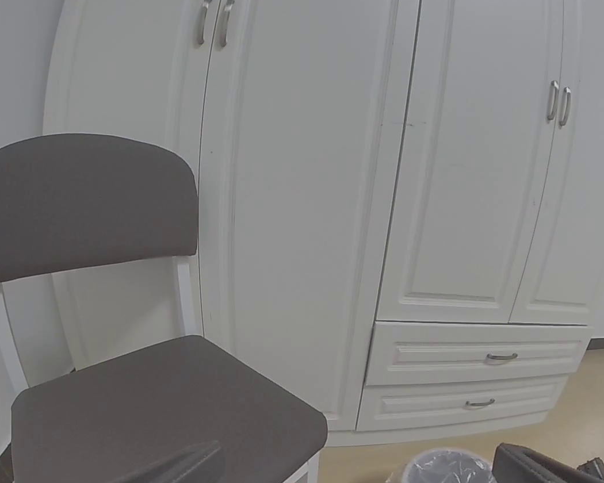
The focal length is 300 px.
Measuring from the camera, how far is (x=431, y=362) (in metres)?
0.681

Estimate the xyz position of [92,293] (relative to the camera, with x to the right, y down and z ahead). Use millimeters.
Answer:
(-499, 101, 640)

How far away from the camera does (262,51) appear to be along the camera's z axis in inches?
22.00

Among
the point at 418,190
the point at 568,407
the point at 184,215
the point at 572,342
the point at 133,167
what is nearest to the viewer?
the point at 133,167

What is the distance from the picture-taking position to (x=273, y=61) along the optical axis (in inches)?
22.16

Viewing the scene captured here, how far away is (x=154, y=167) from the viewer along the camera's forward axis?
513 mm

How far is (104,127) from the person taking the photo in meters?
0.579

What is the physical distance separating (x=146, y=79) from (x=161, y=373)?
557 millimetres

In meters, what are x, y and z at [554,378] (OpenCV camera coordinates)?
(0.859, 0.439, 0.719)

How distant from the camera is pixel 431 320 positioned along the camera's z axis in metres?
0.668

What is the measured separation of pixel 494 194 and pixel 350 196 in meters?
0.345

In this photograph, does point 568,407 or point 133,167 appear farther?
point 568,407

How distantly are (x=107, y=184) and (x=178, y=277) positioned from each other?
217 millimetres

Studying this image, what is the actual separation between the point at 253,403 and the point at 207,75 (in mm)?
597

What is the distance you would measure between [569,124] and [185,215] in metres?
0.927

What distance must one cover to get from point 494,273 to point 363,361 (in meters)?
0.405

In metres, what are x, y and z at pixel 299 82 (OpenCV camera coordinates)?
(-0.012, -0.313, 0.571)

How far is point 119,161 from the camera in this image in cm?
46.9

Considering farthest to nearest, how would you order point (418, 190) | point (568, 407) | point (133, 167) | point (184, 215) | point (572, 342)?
1. point (568, 407)
2. point (572, 342)
3. point (418, 190)
4. point (184, 215)
5. point (133, 167)

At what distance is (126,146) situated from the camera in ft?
1.563

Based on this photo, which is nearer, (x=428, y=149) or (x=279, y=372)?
(x=428, y=149)

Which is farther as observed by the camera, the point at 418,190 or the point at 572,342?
the point at 572,342

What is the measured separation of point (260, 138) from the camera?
0.593m
